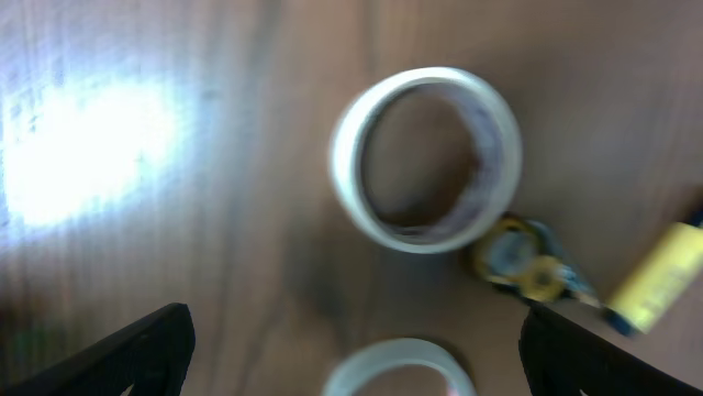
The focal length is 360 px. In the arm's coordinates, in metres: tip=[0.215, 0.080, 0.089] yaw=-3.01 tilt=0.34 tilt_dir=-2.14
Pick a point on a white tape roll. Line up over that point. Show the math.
White tape roll: pixel (481, 108)
Going straight down, the gripper lands at: (309, 225)
Offset right in the picture ≈ 0.084 m
Offset up in the picture ≈ 0.062 m
Picture right, in the arm's axes = (cos(yaw), sin(yaw)) = (cos(-3.01), sin(-3.01)) = (-0.991, -0.131)
Picture up, in the arm's axes = (-sin(yaw), cos(yaw)) = (0.131, -0.991)
Move = offset right × picture right + offset up × picture up = 0.084 × (-0.991, -0.131) + 0.062 × (0.131, -0.991) = (-0.075, -0.072) m
Goal = tip + move = (0.215, 0.080) + (-0.075, -0.072) = (0.140, 0.008) m
Length of the move = √((-0.075)² + (-0.072)²) = 0.104 m
Lined up before the move (within 0.02 m)? 0.104 ≥ 0.02, so no
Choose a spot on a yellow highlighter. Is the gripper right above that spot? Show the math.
Yellow highlighter: pixel (645, 296)
Going straight down, the gripper lands at: (309, 225)
Offset right in the picture ≈ 0.219 m
Offset up in the picture ≈ -0.054 m
Picture right, in the arm's axes = (cos(yaw), sin(yaw)) = (cos(-3.01), sin(-3.01)) = (-0.991, -0.131)
Picture up, in the arm's axes = (-sin(yaw), cos(yaw)) = (0.131, -0.991)
Move = offset right × picture right + offset up × picture up = 0.219 × (-0.991, -0.131) + (-0.054) × (0.131, -0.991) = (-0.224, 0.025) m
Goal = tip + move = (0.215, 0.080) + (-0.224, 0.025) = (-0.009, 0.105) m
Length of the move = √((-0.224)² + 0.025²) = 0.225 m
Lined up (within 0.02 m)? 0.225 ≥ 0.02, so no
